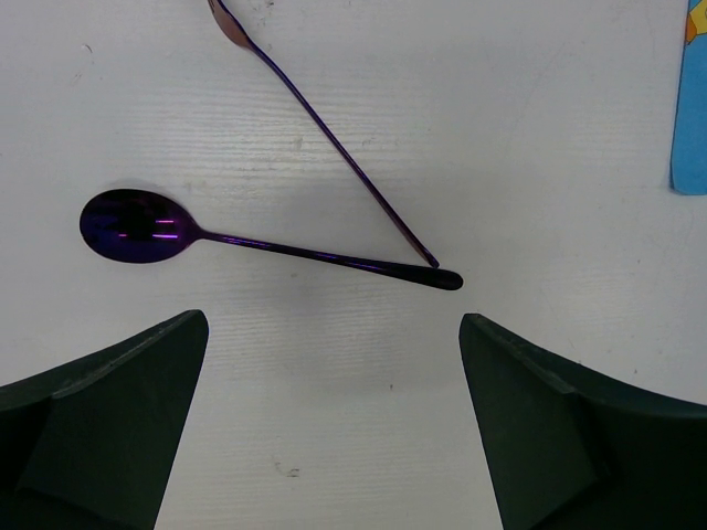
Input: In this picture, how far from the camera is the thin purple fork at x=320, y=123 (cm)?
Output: 23.0
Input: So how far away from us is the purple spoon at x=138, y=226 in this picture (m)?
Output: 0.216
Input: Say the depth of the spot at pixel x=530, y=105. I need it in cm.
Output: 24.0
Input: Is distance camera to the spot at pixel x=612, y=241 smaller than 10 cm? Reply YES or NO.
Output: NO
